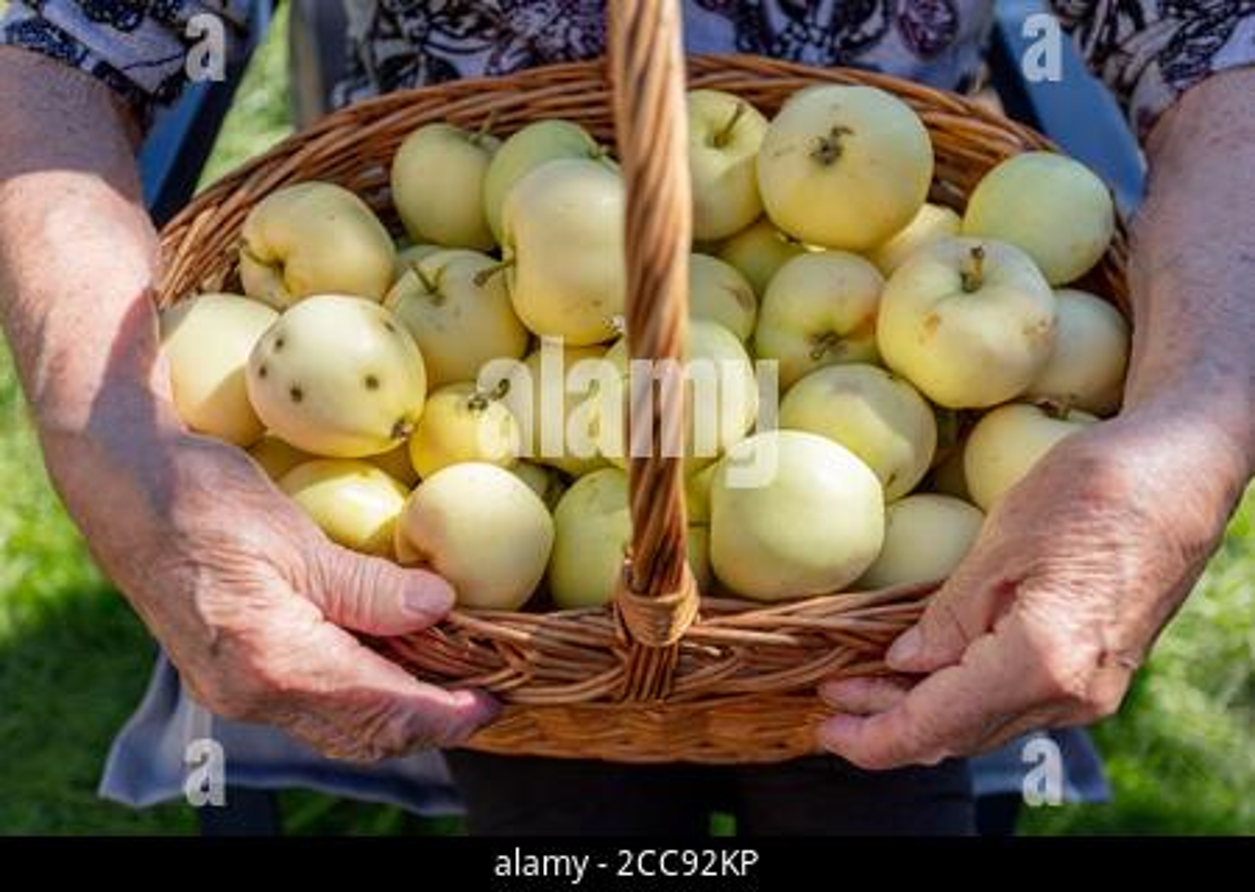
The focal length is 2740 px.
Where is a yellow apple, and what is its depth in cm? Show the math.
Pixel: (567, 249)
Edges: (561, 160), (570, 344)
Apparent span = sqrt((570 - 561)^2 + (344 - 160)^2) = 184 px
Actual span ≈ 7.0 cm
Distance from the camera = focal length * actual span / apparent span = 2740 * 7.0 / 184 = 104.2 cm
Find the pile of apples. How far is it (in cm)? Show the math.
Pixel: (539, 355)
Edges: (171, 372), (1125, 330)
Apparent span = sqrt((1125 - 171)^2 + (372 - 330)^2) = 955 px
Actual span ≈ 36.3 cm
Distance from the camera = focal length * actual span / apparent span = 2740 * 36.3 / 955 = 104.1 cm
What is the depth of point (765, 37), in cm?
118.7
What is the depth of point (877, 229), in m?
1.079
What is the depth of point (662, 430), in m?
0.871
